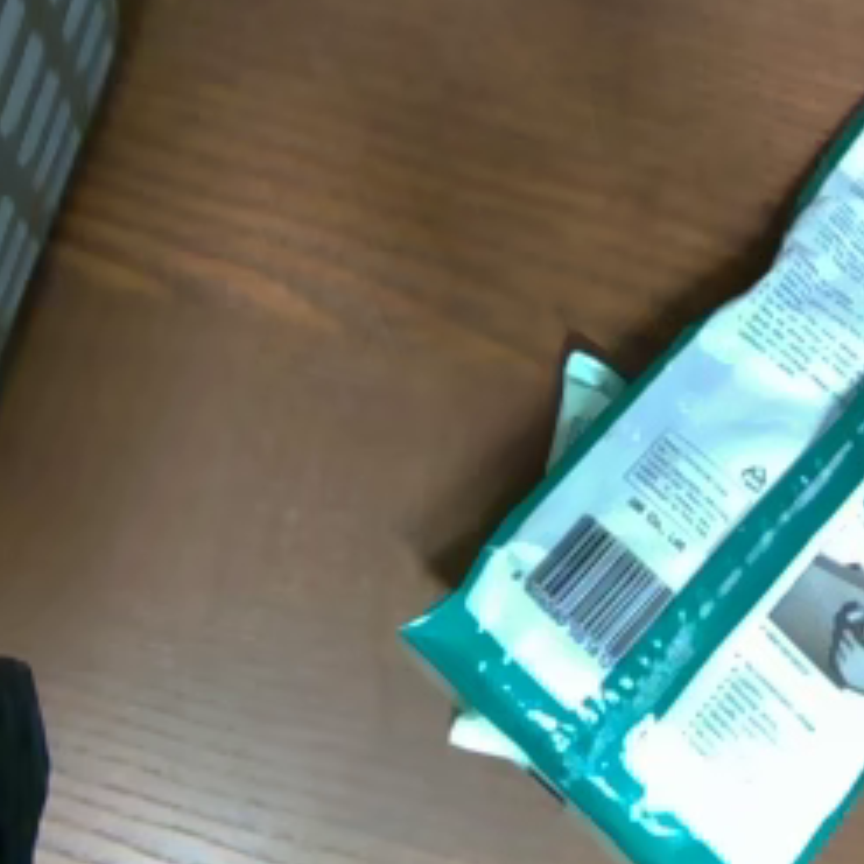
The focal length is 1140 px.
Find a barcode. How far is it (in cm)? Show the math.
Location: (592, 582)
Endpoints: (551, 549), (641, 632)
Span in pixels = √((641 - 551)² + (632 - 549)²) = 122 px
Physical span ≈ 3.6 cm
Depth = focal length × physical span / span in pixels = 1140 × 3.6 / 122 = 33.6 cm
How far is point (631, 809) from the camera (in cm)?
33.3
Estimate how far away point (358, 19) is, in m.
0.414
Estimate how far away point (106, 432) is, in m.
0.376
